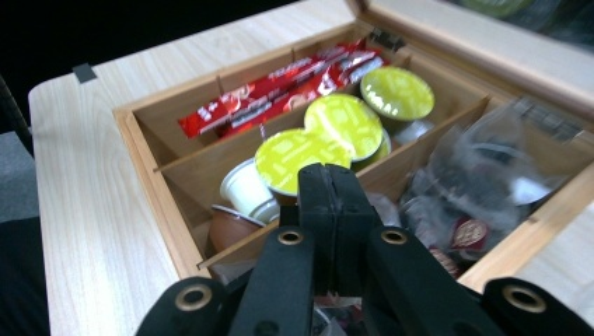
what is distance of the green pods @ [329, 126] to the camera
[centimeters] 19.9 centimeters
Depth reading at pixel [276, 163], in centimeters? 16.6 centimeters
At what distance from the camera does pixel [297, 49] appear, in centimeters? 26.3 centimeters
